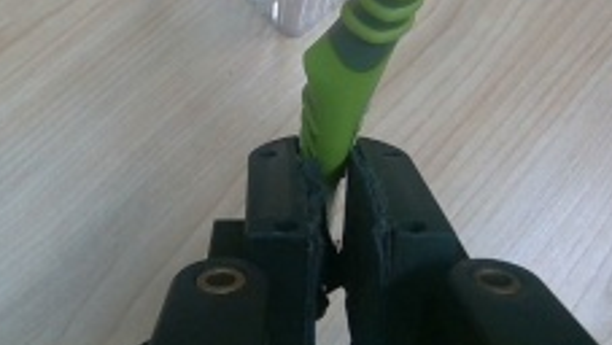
**Question:** Does the camera see the spot at pixel (516,287) from a shorter distance than the spot at pixel (6,233)? Answer in JSON.
**Answer:** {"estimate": true}

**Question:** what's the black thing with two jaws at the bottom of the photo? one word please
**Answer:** gripper

**Question:** Could you work out the distance between the green-and-grey toothbrush at (351,66) and the spot at pixel (6,233), in inches? Answer in JSON.
**Answer:** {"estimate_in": 6.2}

**Question:** Check whether the distance from the camera to the green-and-grey toothbrush at (351,66) exceeds 2.7 inches. Answer in JSON.
**Answer:** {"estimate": true}

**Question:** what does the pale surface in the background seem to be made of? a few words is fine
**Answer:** wood or wood-look laminate

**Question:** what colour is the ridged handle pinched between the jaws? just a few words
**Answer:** green and grey

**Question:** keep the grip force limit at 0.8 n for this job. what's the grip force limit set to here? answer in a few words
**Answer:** 0.8 n

